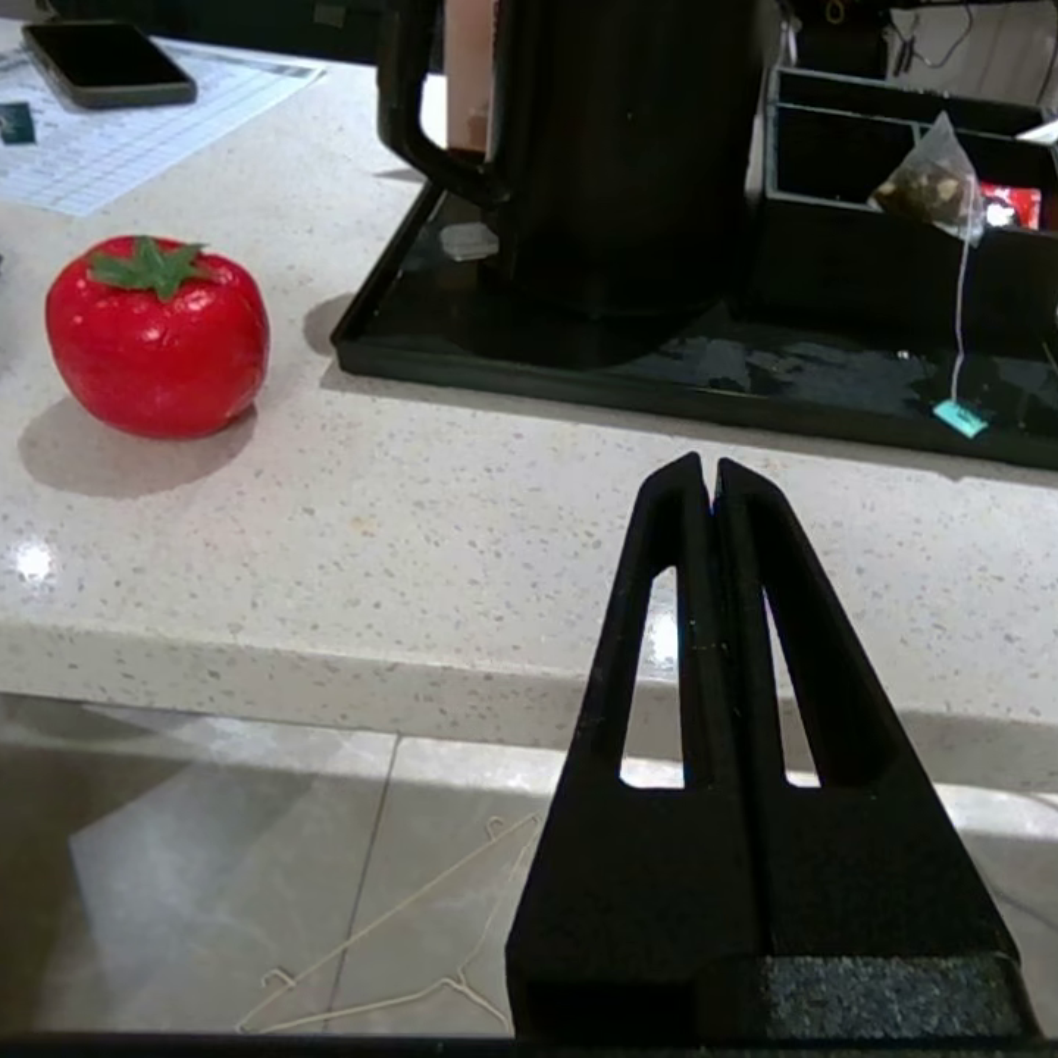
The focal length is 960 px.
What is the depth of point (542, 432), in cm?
40.8
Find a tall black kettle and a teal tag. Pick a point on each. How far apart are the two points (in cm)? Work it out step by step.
Tall black kettle: at (603, 185), depth ≈ 44.1 cm
Teal tag: at (949, 409), depth ≈ 43.9 cm
Offset across the image ≈ 19.1 cm
Depth offset = 44.1 - 43.9 = 0.2 cm
Straight-line distance = √(offset across the image² + depth offset²) = √(19.1² + 0.2²) = 19.1 cm
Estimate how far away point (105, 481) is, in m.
0.352
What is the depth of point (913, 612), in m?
0.353
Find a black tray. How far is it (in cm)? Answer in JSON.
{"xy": [726, 369], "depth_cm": 45.4}
